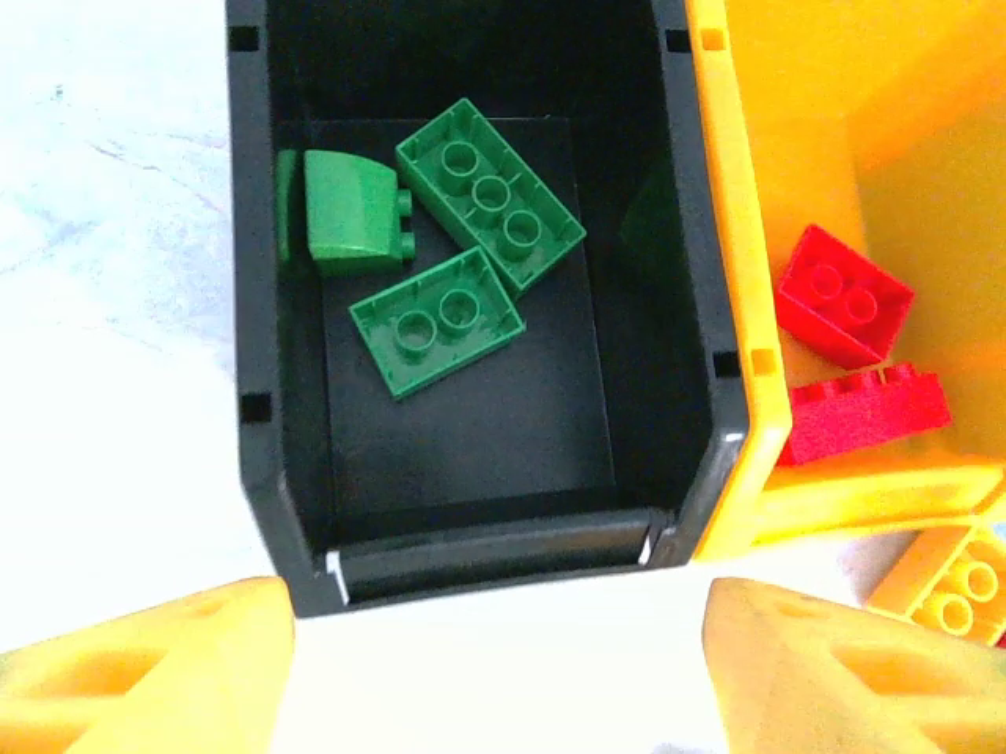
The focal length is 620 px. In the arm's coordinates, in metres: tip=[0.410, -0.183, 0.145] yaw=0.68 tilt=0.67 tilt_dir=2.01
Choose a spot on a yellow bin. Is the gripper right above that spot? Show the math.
Yellow bin: pixel (865, 126)
Where the gripper would land: (445, 561)
Error right in the picture ≈ 0.170 m
Error up in the picture ≈ 0.163 m
Picture right, in the arm's axes = (cos(yaw), sin(yaw)) = (cos(0.68), sin(0.68)) = (0.778, 0.629)
Picture up, in the arm's axes = (-sin(yaw), cos(yaw)) = (-0.629, 0.778)
Move = error right * picture right + error up * picture up = 0.170 * (0.778, 0.629) + 0.163 * (-0.629, 0.778) = (0.030, 0.234) m
Target = tip + move = (0.410, -0.183) + (0.030, 0.234) = (0.440, 0.051) m
Length of the move = sqrt(0.030^2 + 0.234^2) = 0.236 m
Lined up (within 0.02 m)? 0.236 >= 0.02, so no
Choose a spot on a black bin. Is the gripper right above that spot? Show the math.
Black bin: pixel (577, 451)
Where the gripper would land: (445, 561)
Error right in the picture ≈ 0.050 m
Error up in the picture ≈ 0.034 m
Picture right, in the arm's axes = (cos(yaw), sin(yaw)) = (cos(0.68), sin(0.68)) = (0.778, 0.629)
Picture up, in the arm's axes = (-sin(yaw), cos(yaw)) = (-0.629, 0.778)
Move = error right * picture right + error up * picture up = 0.050 * (0.778, 0.629) + 0.034 * (-0.629, 0.778) = (0.018, 0.058) m
Target = tip + move = (0.410, -0.183) + (0.018, 0.058) = (0.428, -0.125) m
Length of the move = sqrt(0.018^2 + 0.058^2) = 0.061 m
Lined up (within 0.02 m)? 0.061 >= 0.02, so no
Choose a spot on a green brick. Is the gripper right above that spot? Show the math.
Green brick: pixel (459, 165)
Where the gripper would land: (445, 561)
Error right in the picture ≈ 0.006 m
Error up in the picture ≈ 0.134 m
Picture right, in the arm's axes = (cos(yaw), sin(yaw)) = (cos(0.68), sin(0.68)) = (0.778, 0.629)
Picture up, in the arm's axes = (-sin(yaw), cos(yaw)) = (-0.629, 0.778)
Move = error right * picture right + error up * picture up = 0.006 * (0.778, 0.629) + 0.134 * (-0.629, 0.778) = (-0.080, 0.108) m
Target = tip + move = (0.410, -0.183) + (-0.080, 0.108) = (0.330, -0.075) m
Length of the move = sqrt((-0.080)^2 + 0.108^2) = 0.134 m
Lined up (within 0.02 m)? 0.134 >= 0.02, so no
